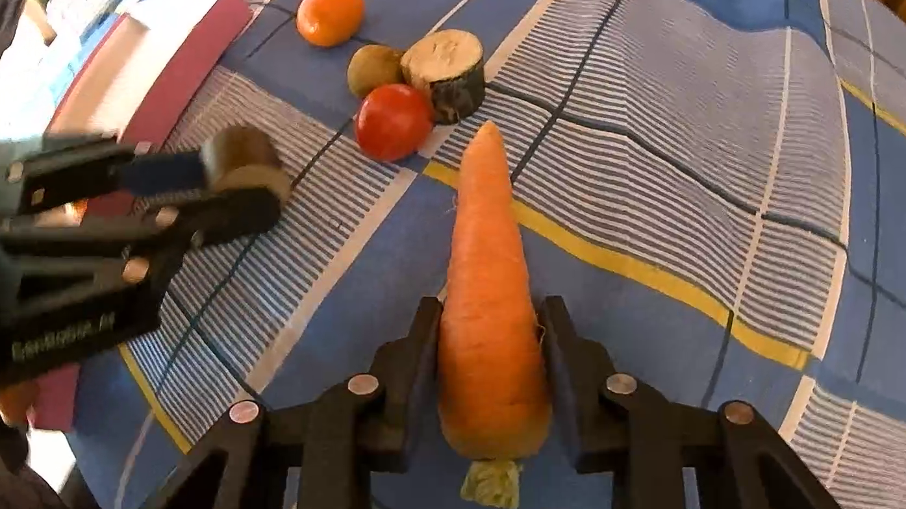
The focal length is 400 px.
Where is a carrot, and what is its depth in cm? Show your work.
Pixel: (490, 288)
Opposite edges: (439, 324), (535, 311)
Apparent size = √((535 - 439)² + (324 - 311)²) = 97 px
Actual size ≈ 2.7 cm
Distance = focal length · actual size / apparent size = 400 · 2.7 / 97 = 11.1 cm
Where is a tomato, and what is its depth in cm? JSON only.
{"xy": [393, 123], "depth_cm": 14.2}
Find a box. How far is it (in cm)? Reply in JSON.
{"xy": [175, 54], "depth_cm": 15.9}
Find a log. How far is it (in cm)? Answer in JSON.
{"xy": [246, 155], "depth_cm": 12.5}
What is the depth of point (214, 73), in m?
0.192
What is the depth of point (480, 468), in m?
0.087
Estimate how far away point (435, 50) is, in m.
0.150
